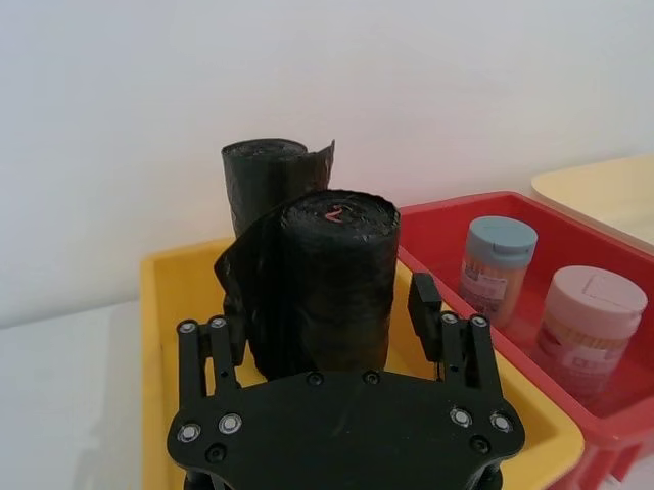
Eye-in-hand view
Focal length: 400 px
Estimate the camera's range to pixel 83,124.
31.0 centimetres.

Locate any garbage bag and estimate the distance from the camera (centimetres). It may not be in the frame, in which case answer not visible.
329,276, 13.9 centimetres

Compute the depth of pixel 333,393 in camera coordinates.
10.8 centimetres.

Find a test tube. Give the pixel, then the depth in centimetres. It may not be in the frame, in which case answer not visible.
not visible

